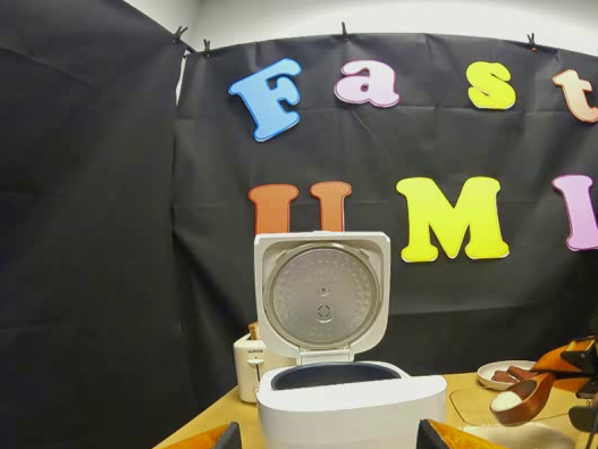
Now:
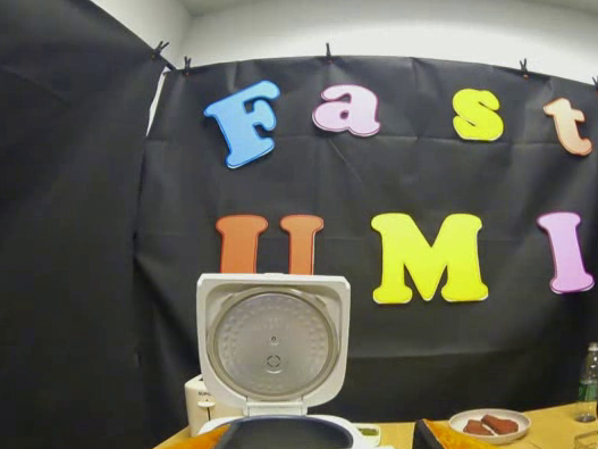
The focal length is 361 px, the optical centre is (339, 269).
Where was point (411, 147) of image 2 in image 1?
[429, 116]
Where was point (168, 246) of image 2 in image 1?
[204, 217]
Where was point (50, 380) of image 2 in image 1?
[97, 352]
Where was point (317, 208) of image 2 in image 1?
[344, 175]
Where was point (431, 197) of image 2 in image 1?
[451, 162]
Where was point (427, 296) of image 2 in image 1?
[452, 254]
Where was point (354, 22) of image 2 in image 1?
[365, 0]
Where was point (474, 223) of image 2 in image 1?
[493, 185]
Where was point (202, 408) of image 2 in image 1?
[252, 365]
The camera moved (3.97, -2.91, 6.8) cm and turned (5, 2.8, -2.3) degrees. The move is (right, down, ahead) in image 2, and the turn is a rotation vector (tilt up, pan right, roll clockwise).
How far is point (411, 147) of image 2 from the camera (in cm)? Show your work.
Same point in image 1: (429, 116)
Lens distortion: too large to triangulate
Estimated depth ~ 108.5 cm
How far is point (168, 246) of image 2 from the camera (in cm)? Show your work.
Same point in image 1: (204, 217)
Lens distortion: too large to triangulate
Estimated depth ~ 99.5 cm
